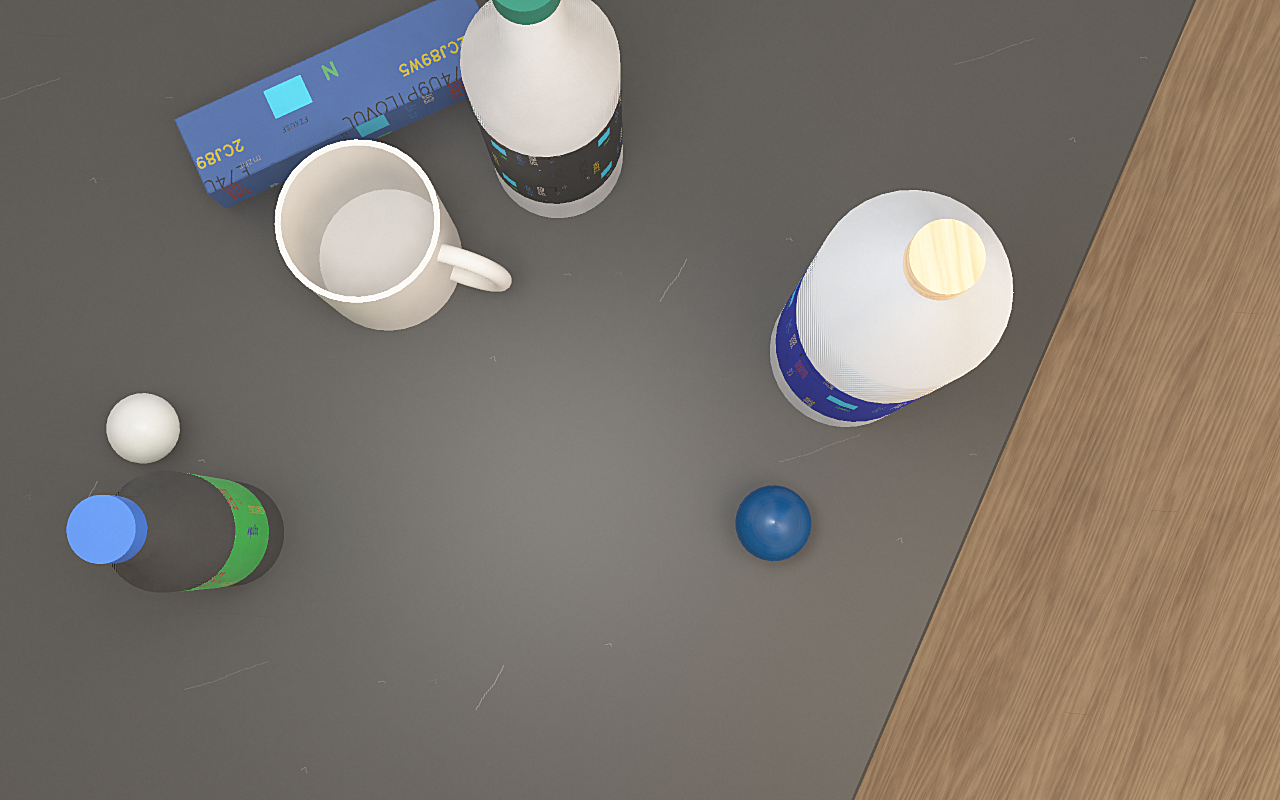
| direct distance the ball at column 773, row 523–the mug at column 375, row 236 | 28.5 cm |
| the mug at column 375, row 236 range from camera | 94.9 cm |
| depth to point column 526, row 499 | 94.0 cm |
